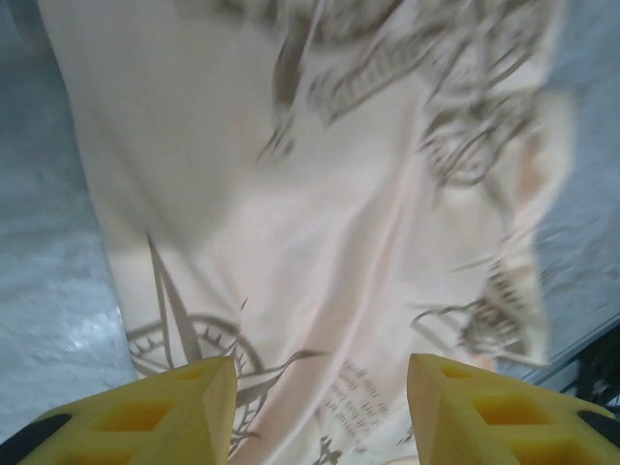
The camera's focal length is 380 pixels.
**So which is further, the point at x=539, y=404 or the point at x=172, y=328?
(1) the point at x=539, y=404
(2) the point at x=172, y=328**
2

**From where the camera is, is the point at x=417, y=418 the more distant one compared to the point at x=143, y=321?
(1) No
(2) Yes**
1

**Verify: the point at x=439, y=259 has smaller depth from the camera than the point at x=2, y=187.
(1) No
(2) Yes**
1

**Let me know the depth of the point at x=286, y=108.
(1) 13.7 cm
(2) 7.8 cm**
1

**Report the point-to-point distance between the point at x=172, y=328 and the point at x=2, y=187.
(1) 3.5 cm
(2) 1.7 cm
(3) 7.2 cm**
3

